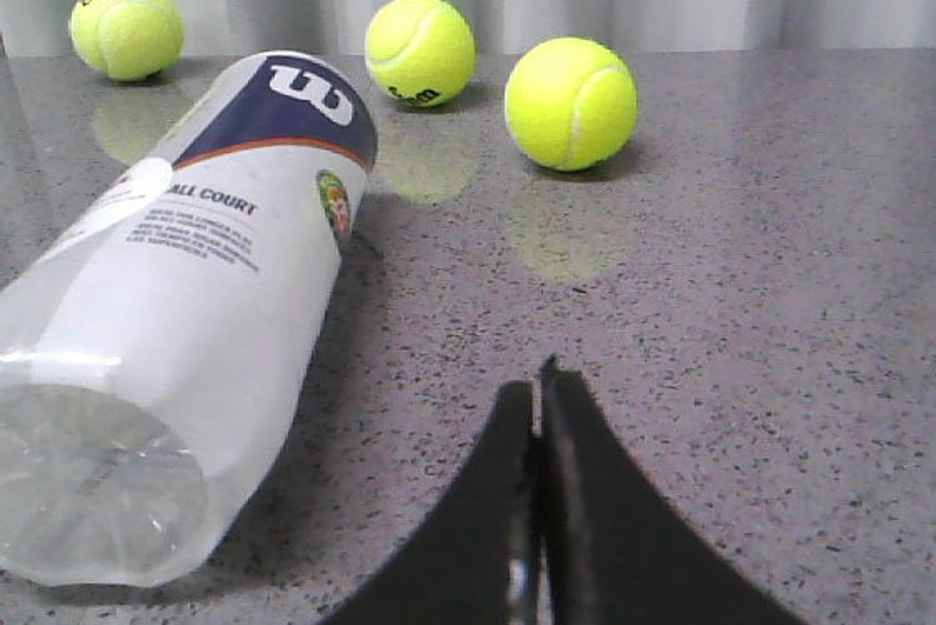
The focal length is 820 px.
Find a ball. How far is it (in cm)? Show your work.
Pixel: (420, 40)
Edge pixels: (365, 50), (475, 50)
Span in pixels = 475 - 365 = 110 px
Physical span ≈ 6.7 cm
Distance from the camera = focal length * physical span / span in pixels = 820 * 6.7 / 110 = 49.9 cm
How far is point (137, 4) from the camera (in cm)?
53.2
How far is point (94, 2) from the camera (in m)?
0.526
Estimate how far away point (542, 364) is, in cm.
27.0
